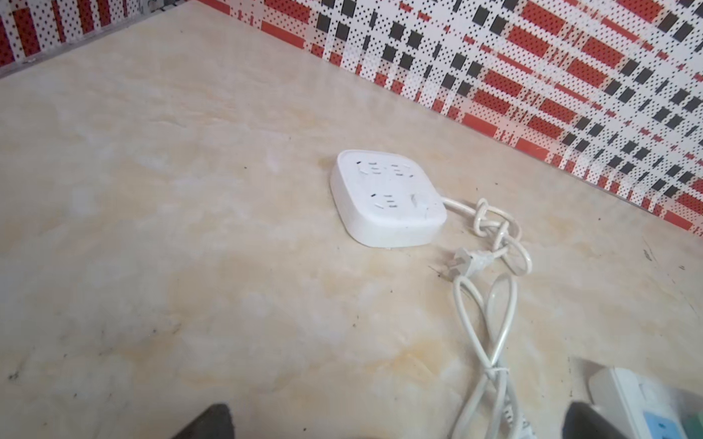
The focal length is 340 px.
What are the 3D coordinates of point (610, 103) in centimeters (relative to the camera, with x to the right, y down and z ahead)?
(45.2, -19.0, 54.1)

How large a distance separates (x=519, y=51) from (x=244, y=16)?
1.432ft

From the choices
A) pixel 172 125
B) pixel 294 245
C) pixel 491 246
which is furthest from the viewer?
pixel 491 246

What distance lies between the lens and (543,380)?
25.3 cm

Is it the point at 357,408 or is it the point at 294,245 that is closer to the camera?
the point at 357,408

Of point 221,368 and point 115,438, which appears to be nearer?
point 115,438

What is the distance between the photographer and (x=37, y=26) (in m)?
0.40

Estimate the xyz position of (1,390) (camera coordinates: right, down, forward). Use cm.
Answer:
(-15.4, 7.2, 17.0)

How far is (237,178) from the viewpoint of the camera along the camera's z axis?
304 mm

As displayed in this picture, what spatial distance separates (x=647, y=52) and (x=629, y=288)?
1.194 ft

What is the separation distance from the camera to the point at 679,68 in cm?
48.5

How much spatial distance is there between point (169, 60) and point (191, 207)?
206 millimetres

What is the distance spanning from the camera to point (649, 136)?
561 millimetres

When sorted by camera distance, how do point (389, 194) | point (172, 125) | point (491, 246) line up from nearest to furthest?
point (389, 194), point (172, 125), point (491, 246)

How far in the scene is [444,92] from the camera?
586 millimetres

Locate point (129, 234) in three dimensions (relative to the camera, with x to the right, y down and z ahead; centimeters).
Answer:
(-14.2, 1.0, 24.0)

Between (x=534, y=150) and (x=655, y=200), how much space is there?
28.8 cm

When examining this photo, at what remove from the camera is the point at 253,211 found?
28.5 centimetres

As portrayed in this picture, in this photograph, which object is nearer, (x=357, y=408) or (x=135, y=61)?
(x=357, y=408)

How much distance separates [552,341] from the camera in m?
0.28

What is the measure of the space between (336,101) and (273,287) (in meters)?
0.29

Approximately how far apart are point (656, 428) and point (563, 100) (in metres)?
0.50

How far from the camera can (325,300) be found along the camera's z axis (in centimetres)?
24.7
